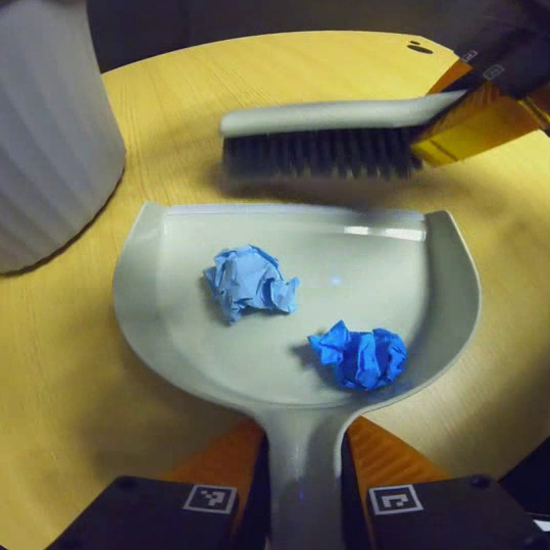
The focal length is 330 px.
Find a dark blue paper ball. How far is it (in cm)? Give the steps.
Location: (359, 355)
Edges: (312, 348), (401, 365)
Size in the image = √((401 − 312)² + (365 − 348)²) = 91 px
Physical size ≈ 4.2 cm
Depth = focal length × physical size ÷ size in the image = 330 × 4.2 ÷ 91 = 15.2 cm
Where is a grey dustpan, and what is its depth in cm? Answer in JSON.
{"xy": [385, 265], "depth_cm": 17.4}
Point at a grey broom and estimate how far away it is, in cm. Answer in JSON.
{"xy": [318, 140], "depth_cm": 15.4}
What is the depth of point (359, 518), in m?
0.067
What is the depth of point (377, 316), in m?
0.166
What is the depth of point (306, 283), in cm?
16.9
